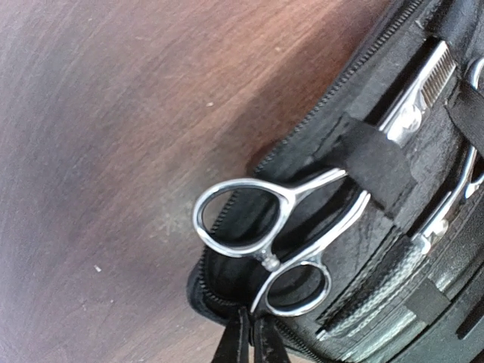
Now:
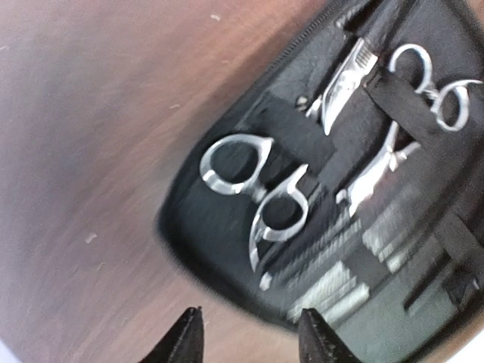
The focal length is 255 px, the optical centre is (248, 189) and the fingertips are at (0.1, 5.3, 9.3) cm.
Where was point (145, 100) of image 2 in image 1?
[171, 94]
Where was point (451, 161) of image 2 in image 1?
out of view
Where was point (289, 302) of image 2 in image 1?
[347, 349]
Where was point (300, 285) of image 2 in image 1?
[360, 331]
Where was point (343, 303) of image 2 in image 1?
[400, 341]
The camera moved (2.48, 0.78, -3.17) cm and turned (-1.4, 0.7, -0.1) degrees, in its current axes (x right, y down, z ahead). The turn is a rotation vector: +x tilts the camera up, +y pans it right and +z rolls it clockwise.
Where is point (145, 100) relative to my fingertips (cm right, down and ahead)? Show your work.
Same point in image 1: (171, 94)
Lens distortion: too large to triangulate
Depth: about 13.5 cm
Right of the camera: about -6.0 cm
Down from the camera: about -5.2 cm
From the fingertips = (right, down, depth) - fingertips = (-6.0, -5.2, 13.5) - (0.1, 5.3, 9.3) = (-6.1, -10.5, 4.2) cm
Between the fingers? no
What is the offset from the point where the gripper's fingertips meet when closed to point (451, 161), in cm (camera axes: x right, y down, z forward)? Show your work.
Same point in image 1: out of view, so can't triangulate
Depth: about 11.3 cm
Right of the camera: about 11.6 cm
Down from the camera: about -1.6 cm
From the fingertips = (right, down, depth) - fingertips = (11.6, -1.6, 11.3) - (0.1, 5.3, 9.3) = (11.5, -6.9, 2.0) cm
Between the fingers? no
